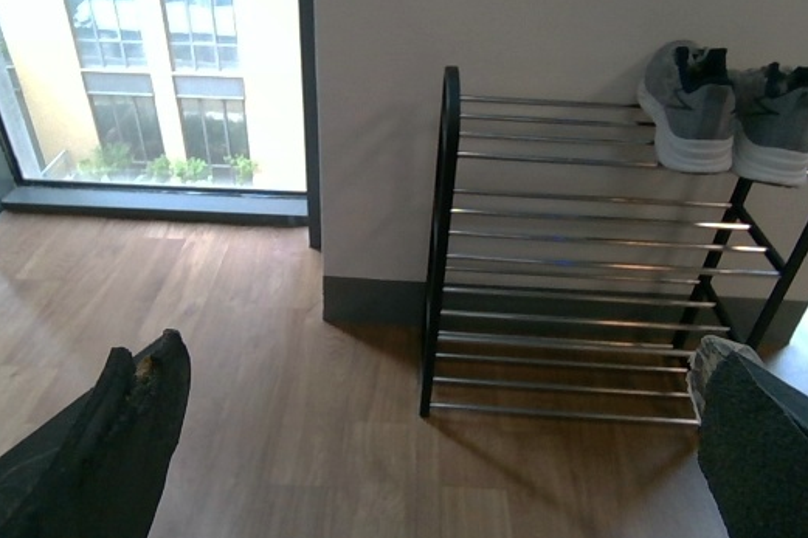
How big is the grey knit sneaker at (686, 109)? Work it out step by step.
Actual size ≈ 15.8 cm
Endpoints: (686, 41), (686, 171)
Apparent size = 171 − 41 = 130 px
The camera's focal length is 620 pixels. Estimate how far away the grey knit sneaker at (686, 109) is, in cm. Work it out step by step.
Distance = focal length × actual size / apparent size = 620 × 15.8 / 130 = 75.4 cm
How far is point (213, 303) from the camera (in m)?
1.228
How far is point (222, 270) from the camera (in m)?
1.325
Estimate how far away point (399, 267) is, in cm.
107.1
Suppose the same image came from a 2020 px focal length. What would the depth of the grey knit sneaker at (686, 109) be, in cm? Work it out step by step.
Distance = focal length × actual size / apparent size = 2020 × 15.8 / 130 = 245.5 cm
